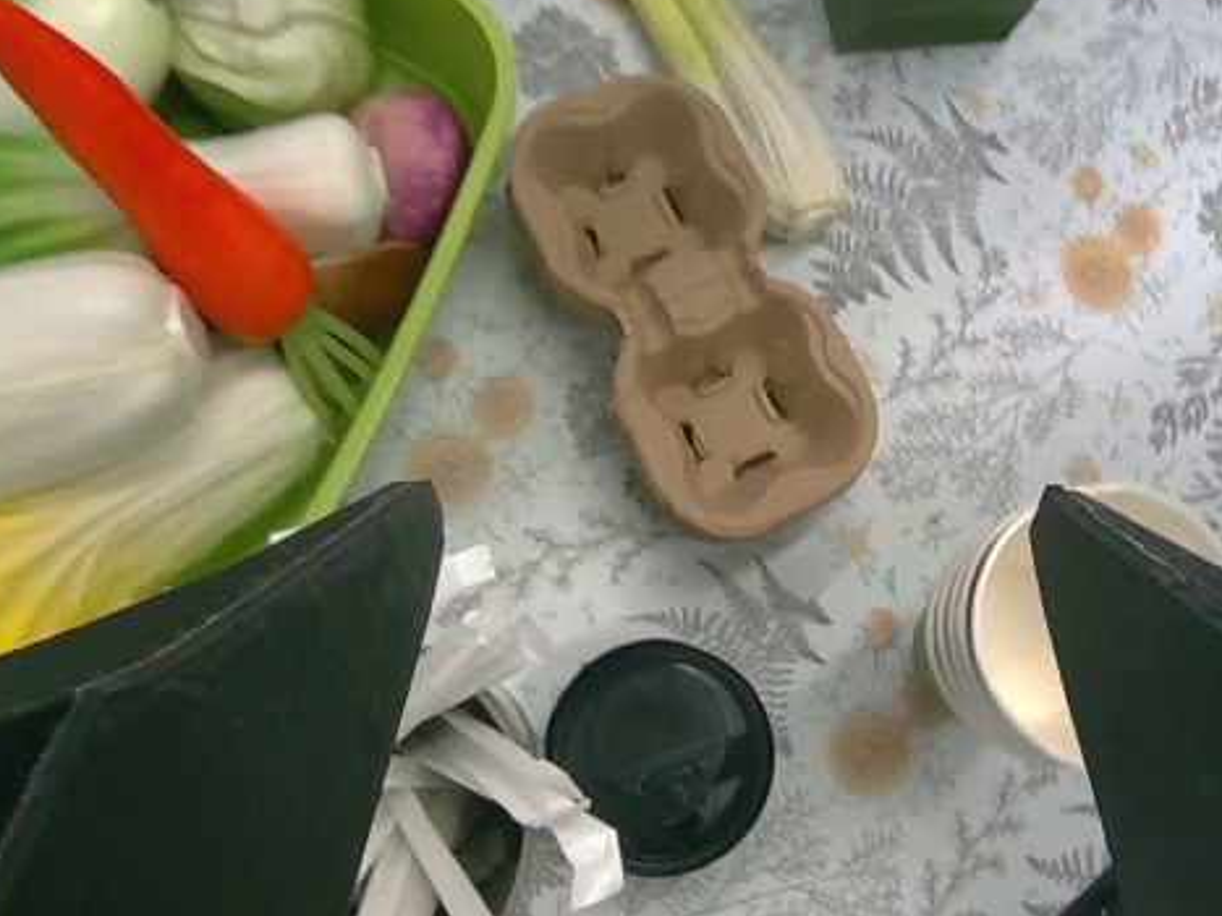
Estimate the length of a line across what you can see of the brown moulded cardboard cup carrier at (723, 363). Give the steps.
Actual span ≈ 21.1 cm
Edge pixels: (588, 93), (798, 514)
Span in pixels = √((798 − 588)² + (514 − 93)²) = 470 px
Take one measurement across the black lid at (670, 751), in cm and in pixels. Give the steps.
Actual span ≈ 9.3 cm
Edge pixels: (604, 654), (734, 844)
Span in pixels = √((734 − 604)² + (844 − 654)²) = 230 px
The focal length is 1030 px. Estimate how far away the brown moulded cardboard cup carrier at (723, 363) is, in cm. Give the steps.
Distance = focal length × actual span / span in pixels = 1030 × 21.1 / 470 = 46.2 cm
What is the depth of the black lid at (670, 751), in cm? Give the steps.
Distance = focal length × actual span / span in pixels = 1030 × 9.3 / 230 = 41.6 cm
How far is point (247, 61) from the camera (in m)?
0.413
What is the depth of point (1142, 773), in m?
0.110
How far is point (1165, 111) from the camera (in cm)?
61.9
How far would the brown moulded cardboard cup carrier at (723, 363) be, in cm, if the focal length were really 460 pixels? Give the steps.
Distance = focal length × actual span / span in pixels = 460 × 21.1 / 470 = 20.7 cm
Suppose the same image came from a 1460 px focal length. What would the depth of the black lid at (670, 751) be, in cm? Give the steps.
Distance = focal length × actual span / span in pixels = 1460 × 9.3 / 230 = 59.0 cm
